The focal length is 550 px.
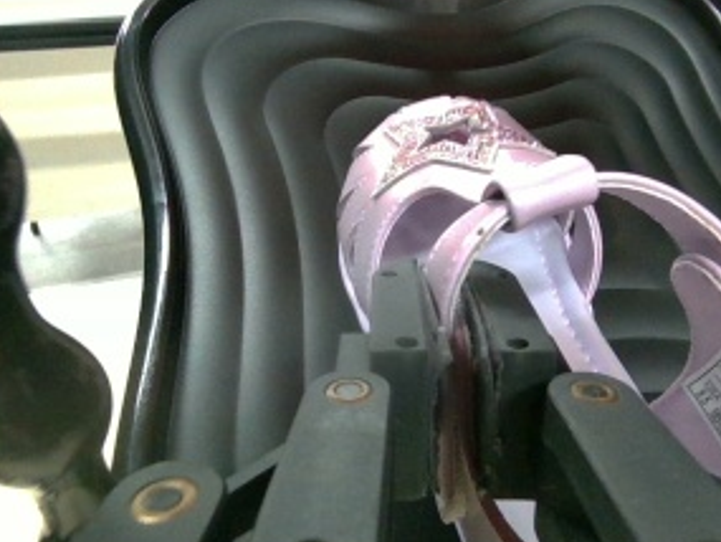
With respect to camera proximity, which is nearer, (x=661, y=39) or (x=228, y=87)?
(x=228, y=87)

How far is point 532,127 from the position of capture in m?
0.234

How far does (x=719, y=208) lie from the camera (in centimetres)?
21.5

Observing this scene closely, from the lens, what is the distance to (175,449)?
15.2 centimetres

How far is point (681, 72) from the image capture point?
0.816 feet

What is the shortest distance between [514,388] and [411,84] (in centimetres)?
18.3

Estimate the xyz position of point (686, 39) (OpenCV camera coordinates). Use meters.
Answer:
(0.158, -0.112, 0.256)

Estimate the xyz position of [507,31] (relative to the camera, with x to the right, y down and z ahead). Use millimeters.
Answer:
(68, -111, 251)

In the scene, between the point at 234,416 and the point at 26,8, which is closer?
the point at 234,416

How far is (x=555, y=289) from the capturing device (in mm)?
127

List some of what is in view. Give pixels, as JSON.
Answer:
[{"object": "lilac sandal", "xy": [459, 178]}]

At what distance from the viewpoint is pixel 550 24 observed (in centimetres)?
25.6

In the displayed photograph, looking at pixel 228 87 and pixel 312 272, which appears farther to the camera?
pixel 228 87

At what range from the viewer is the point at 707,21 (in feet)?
0.843

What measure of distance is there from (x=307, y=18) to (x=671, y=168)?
6.69 inches

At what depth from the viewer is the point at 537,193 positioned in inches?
3.55

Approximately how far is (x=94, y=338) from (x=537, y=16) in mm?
335
